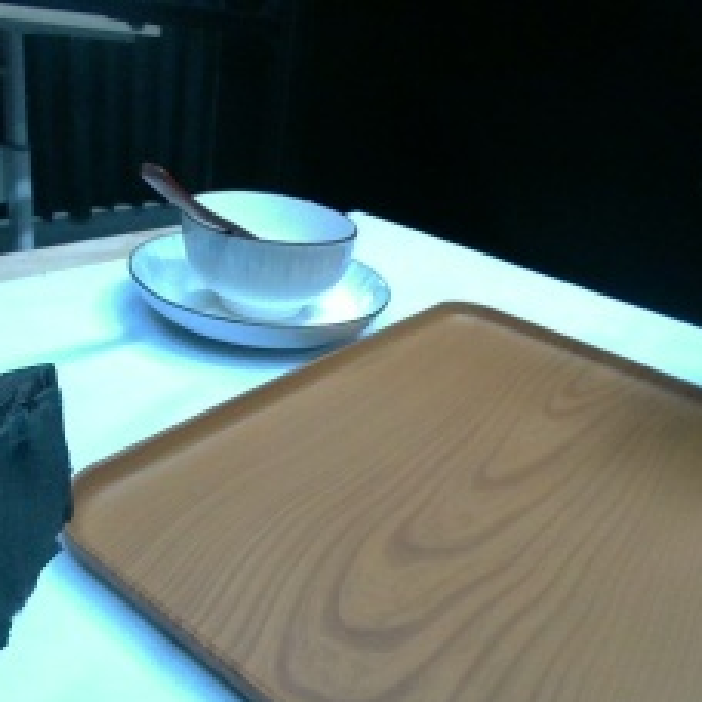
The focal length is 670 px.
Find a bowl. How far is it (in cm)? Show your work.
Location: (266, 272)
Endpoints: (186, 255), (349, 255)
Size in the image = 349 - 186 = 163 px
True size: about 10.3 cm
Depth = focal length * true size / size in the image = 670 * 10.3 / 163 = 42.3 cm
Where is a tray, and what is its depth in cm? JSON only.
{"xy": [417, 537], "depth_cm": 28.8}
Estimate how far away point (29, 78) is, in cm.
209.2
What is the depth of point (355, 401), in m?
0.384
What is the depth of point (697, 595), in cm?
28.3
